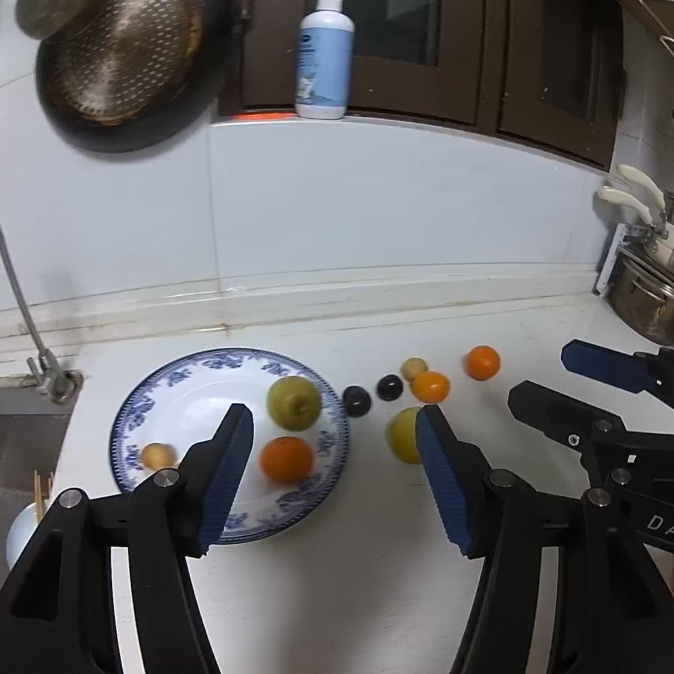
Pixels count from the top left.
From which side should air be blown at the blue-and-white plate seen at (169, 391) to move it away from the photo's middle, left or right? right
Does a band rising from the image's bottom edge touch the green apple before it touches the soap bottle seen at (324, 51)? yes
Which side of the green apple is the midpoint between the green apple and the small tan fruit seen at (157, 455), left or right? left
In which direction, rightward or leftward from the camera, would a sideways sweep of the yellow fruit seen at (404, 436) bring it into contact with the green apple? leftward
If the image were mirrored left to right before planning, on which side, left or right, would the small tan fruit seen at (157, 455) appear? right
